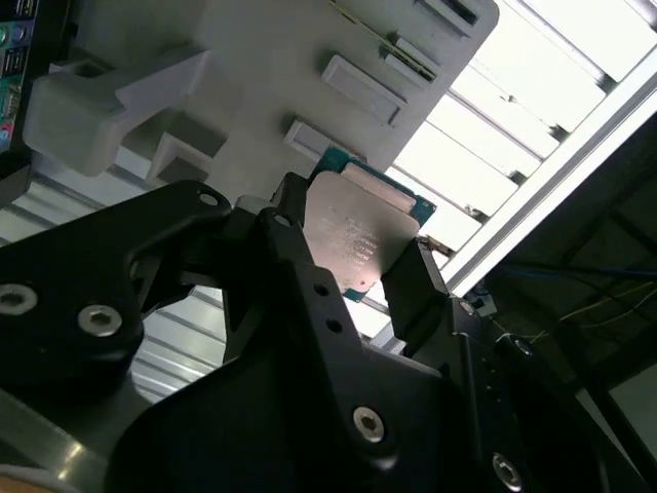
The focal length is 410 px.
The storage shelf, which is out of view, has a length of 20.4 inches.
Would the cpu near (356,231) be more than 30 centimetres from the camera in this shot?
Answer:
No
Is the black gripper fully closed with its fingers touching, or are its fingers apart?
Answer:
Partly open, fingers apart
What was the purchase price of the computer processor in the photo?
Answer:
The purchase price of the processor cannot be determined from the photo.
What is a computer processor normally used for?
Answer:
Executing a computer's instructions
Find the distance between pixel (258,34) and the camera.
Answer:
25.1 centimetres
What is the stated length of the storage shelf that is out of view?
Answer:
The stated length of the storage shelf is 20.4 inches.
